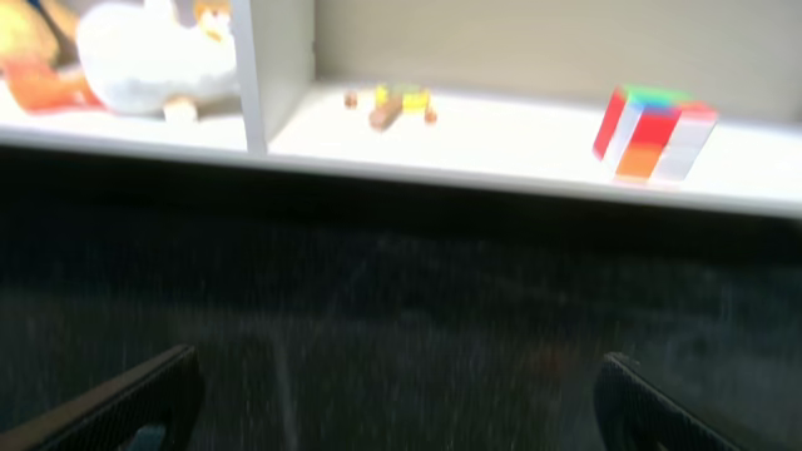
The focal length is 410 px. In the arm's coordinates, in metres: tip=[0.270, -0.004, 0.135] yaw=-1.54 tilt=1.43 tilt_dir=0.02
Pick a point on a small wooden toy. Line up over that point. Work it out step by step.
Small wooden toy: at (391, 103)
Going straight down, the gripper lands: below the picture
Error right in the picture ~ -0.008 m
Error up in the picture ~ 0.282 m
Picture right, in the arm's axes = (cos(yaw), sin(yaw)) = (cos(-1.54), sin(-1.54)) = (0.031, -1.000)
Picture up, in the arm's axes = (-sin(yaw), cos(yaw)) = (1.000, 0.031)
Move = error right * picture right + error up * picture up = -0.008 * (0.031, -1.000) + 0.282 * (1.000, 0.031) = (0.282, 0.017) m
New position = tip + move = (0.270, -0.004) + (0.282, 0.017) = (0.552, 0.013) m
Length of the move = sqrt(0.282**2 + 0.017**2) = 0.283 m
Lined up to begin with (within 0.02 m)? 0.283 >= 0.02, so no
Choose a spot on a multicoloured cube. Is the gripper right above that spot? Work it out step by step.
Multicoloured cube: at (652, 130)
Going straight down, the gripper lands: below the picture
Error right in the picture ~ 0.167 m
Error up in the picture ~ 0.199 m
Picture right, in the arm's axes = (cos(yaw), sin(yaw)) = (cos(-1.54), sin(-1.54)) = (0.031, -1.000)
Picture up, in the arm's axes = (-sin(yaw), cos(yaw)) = (1.000, 0.031)
Move = error right * picture right + error up * picture up = 0.167 * (0.031, -1.000) + 0.199 * (1.000, 0.031) = (0.204, -0.161) m
New position = tip + move = (0.270, -0.004) + (0.204, -0.161) = (0.474, -0.165) m
Length of the move = sqrt(0.204**2 + (-0.161)**2) = 0.260 m
Lined up (within 0.02 m)? 0.260 >= 0.02, so no
